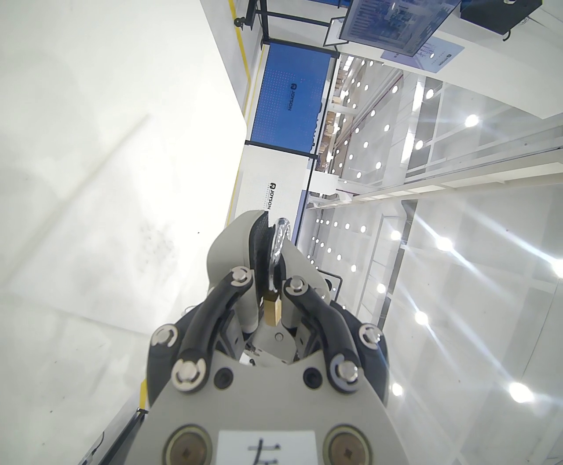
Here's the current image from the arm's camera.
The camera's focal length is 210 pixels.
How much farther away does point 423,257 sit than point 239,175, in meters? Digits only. 2.27
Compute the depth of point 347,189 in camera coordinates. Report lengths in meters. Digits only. 6.91
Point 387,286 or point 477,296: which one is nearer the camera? point 477,296
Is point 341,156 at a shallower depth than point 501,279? No.
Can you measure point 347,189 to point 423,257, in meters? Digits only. 2.97
